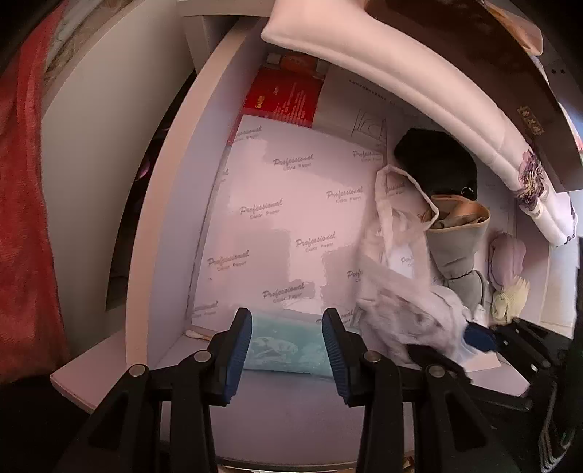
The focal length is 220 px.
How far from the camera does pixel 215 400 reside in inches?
2.43

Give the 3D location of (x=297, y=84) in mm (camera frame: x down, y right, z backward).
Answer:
(-181, 10, -200)

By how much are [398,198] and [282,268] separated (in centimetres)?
14.6

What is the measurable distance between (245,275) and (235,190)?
0.08m

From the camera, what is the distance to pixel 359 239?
0.21 m

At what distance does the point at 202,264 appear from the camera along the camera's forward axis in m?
0.19

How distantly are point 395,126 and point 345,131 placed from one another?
0.08 m

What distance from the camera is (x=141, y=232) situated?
0.11 metres

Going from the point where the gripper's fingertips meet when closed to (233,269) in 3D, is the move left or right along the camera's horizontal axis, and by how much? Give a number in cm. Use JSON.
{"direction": "left", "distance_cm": 4.8}

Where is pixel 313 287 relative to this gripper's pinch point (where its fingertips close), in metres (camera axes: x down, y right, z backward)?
(0.001, 0.023, -0.076)

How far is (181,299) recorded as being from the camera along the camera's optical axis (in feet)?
0.55

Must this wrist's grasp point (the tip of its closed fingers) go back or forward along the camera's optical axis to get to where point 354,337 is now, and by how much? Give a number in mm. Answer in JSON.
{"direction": "back", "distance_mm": 39}

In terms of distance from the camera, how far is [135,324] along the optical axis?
105 mm

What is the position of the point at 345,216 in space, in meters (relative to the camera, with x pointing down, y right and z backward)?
(-0.031, 0.055, -0.209)

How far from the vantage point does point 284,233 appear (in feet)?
0.66

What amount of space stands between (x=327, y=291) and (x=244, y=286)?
0.08 m

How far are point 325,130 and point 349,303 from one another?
0.583ft

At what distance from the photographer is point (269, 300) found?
201 mm

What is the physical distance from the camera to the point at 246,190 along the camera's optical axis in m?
0.20

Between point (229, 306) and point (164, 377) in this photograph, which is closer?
point (164, 377)

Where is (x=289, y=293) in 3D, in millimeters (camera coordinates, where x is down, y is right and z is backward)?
(41, 1, -203)

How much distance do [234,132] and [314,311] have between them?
189 mm

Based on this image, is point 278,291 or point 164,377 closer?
point 164,377

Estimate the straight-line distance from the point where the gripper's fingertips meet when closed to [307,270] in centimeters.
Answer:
7.8
